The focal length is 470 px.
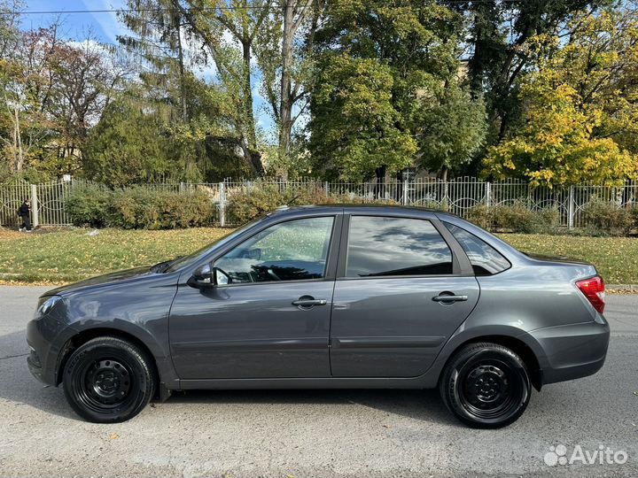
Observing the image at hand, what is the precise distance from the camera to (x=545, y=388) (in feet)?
14.4

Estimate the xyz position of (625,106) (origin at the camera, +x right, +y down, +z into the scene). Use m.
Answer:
(13.00, -5.62, 19.95)

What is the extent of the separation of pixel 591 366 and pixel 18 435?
4.36m

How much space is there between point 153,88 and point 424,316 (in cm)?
2506

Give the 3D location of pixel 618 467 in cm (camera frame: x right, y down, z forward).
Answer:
(195, 149, 306)

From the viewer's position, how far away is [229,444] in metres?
3.31

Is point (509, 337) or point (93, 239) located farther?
point (93, 239)

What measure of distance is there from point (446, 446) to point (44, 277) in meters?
9.79

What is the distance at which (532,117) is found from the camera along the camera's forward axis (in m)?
19.8

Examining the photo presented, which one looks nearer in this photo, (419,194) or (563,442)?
(563,442)

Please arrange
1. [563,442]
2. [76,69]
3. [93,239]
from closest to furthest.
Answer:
1. [563,442]
2. [93,239]
3. [76,69]

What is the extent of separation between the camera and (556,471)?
119 inches

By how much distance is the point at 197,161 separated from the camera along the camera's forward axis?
26109 mm

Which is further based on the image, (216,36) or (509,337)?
(216,36)

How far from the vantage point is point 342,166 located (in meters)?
23.2

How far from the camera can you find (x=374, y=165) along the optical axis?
22109 millimetres

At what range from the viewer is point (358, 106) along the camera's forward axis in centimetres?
2059

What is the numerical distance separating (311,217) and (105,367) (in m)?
1.96

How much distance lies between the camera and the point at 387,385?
12.0ft

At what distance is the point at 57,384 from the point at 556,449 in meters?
3.73

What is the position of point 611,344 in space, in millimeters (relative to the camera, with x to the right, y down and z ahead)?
(3566, 1289, 5723)

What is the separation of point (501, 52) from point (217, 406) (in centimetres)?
2560

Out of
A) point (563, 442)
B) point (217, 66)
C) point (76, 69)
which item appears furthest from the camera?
point (76, 69)
